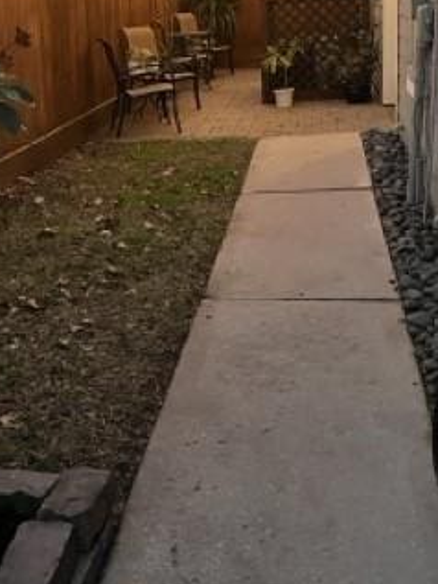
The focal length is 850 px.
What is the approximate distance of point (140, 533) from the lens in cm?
230

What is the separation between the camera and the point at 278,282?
13.2ft

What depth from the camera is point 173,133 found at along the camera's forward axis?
8.18 meters

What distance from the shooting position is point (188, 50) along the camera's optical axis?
1121cm

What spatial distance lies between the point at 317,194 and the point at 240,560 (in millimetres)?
3636

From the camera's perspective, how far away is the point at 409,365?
3.16 m

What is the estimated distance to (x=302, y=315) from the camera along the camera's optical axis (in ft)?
11.9

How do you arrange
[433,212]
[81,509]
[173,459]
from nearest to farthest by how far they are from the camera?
[81,509]
[173,459]
[433,212]

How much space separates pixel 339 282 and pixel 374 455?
1461mm

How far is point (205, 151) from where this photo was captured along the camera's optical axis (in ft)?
23.2

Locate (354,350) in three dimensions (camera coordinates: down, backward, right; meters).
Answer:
(0.21, -3.30, 0.50)

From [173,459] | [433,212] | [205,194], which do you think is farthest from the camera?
[205,194]

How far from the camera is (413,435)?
8.90ft

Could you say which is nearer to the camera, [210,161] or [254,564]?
[254,564]

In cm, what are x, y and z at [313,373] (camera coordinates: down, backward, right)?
(28, -314, 34)

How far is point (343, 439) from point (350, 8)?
314 inches

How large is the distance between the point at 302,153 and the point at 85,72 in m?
2.37

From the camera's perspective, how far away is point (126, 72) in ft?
27.5

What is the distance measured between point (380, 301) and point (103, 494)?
6.13 ft

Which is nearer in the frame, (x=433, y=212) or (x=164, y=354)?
(x=164, y=354)

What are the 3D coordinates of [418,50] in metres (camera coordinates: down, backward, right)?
(-1.38, -4.83, 1.14)

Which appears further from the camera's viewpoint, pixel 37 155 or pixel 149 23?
pixel 149 23

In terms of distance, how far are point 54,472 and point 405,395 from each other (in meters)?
1.20
